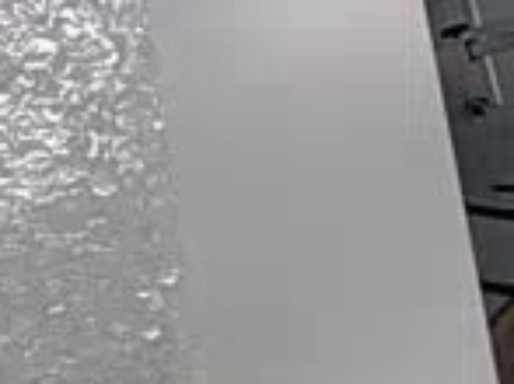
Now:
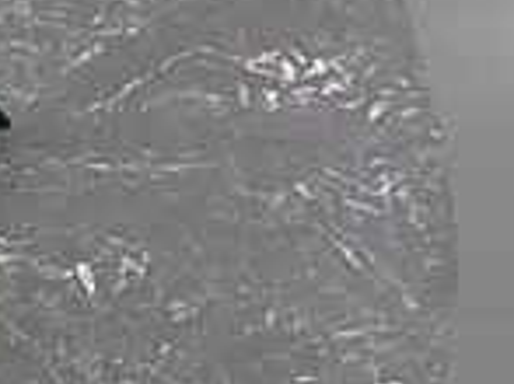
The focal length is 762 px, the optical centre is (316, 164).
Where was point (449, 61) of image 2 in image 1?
[262, 105]
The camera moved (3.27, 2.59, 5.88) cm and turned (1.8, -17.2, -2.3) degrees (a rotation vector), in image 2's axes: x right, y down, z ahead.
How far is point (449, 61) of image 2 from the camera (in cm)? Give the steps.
Match in image 1: (262, 105)
Lens distortion: small
Without the rotation = (262, 105) rotated by (-1.8, 17.2, 2.3) degrees = (496, 131)
Disparity in y = 131 − 61 = 70 px
Pixels from centre = 131 − 164 = -33 px
Depth = (focal length × move down − pixels from centre × move ahead) ÷ disparity = (762 × 2.59 − (-33) × 5.88) ÷ 70 = (1973.58 − (-194.04)) ÷ 70 = 2167.62 ÷ 70 = 31.0 cm
